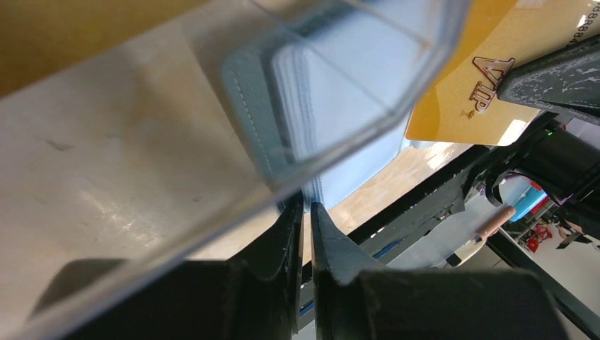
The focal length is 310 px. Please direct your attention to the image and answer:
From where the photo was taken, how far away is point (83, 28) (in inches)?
2.40

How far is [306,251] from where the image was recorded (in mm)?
212

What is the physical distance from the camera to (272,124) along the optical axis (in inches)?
4.24

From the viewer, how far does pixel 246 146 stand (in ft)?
0.359

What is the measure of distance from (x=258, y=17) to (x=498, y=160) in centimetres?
33.6

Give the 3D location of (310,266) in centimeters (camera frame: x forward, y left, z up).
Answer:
(24.5, -0.4, -7.7)

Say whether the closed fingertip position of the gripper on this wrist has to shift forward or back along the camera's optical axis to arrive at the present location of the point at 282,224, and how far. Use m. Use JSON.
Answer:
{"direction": "back", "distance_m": 0.040}

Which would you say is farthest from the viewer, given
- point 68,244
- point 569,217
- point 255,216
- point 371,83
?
point 569,217

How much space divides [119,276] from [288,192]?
0.364 ft

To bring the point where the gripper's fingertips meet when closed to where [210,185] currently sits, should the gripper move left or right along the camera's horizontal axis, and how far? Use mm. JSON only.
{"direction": "left", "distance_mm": 35}

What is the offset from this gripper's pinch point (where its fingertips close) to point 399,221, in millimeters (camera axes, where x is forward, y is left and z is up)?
(141, -90, -29)

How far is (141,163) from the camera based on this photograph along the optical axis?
9.0cm

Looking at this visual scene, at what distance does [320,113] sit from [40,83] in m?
0.082

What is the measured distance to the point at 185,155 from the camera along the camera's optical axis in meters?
0.097

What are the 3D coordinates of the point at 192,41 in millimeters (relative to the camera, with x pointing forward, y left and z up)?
(74, 28, 31)

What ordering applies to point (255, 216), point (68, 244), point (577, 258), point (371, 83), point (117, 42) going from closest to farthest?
point (117, 42) → point (68, 244) → point (371, 83) → point (255, 216) → point (577, 258)

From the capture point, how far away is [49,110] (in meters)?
0.067

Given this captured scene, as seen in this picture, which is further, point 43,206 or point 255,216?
point 255,216

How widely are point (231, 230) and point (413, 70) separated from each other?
0.107 m

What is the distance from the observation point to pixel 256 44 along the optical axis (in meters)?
0.084

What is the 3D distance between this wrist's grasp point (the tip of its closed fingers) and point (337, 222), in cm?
6.5

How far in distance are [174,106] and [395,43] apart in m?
0.080

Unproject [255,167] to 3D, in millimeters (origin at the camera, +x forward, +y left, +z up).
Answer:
(120, 20, 1)

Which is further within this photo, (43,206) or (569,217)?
(569,217)

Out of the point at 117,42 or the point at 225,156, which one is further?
the point at 225,156

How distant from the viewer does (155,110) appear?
8.1 cm

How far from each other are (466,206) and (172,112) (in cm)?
44.0
